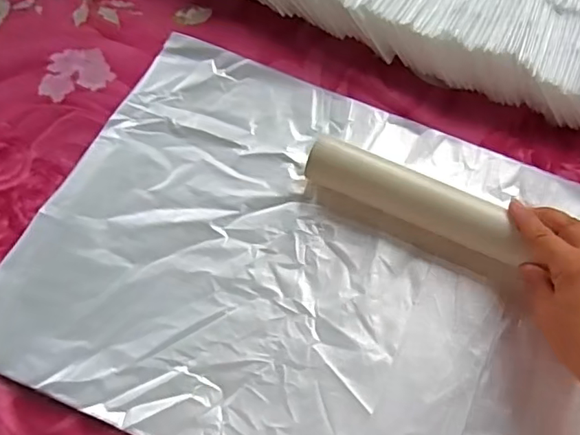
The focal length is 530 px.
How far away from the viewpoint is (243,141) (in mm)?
456

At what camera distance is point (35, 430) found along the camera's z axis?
377 mm

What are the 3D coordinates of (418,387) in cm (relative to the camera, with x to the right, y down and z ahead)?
(9.1, 12.0, 36.4)

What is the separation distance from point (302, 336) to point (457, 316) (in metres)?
0.12

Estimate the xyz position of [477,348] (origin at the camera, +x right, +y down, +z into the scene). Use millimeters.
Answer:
(137, 95, 371)

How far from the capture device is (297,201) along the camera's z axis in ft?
1.41

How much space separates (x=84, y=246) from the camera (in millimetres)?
422

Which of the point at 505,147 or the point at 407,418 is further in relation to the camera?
the point at 505,147

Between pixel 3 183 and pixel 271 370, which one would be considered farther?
pixel 3 183

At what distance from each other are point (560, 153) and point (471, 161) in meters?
0.08

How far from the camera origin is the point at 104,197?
439 mm

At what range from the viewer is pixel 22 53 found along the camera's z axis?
50.5cm

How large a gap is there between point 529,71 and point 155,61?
1.061 feet

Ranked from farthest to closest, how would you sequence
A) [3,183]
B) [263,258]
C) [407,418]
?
[3,183]
[263,258]
[407,418]

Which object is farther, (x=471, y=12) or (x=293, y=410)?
(x=471, y=12)

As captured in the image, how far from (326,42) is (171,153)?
18.0cm

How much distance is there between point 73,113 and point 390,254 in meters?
0.30

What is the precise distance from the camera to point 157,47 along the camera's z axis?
0.50m

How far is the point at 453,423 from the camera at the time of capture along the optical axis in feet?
1.16

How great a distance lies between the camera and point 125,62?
19.68 inches

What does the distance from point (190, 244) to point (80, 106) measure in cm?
16.9

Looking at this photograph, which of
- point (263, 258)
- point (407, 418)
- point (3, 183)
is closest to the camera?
point (407, 418)

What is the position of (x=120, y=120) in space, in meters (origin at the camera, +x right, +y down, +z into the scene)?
(-0.140, -0.082, 0.468)
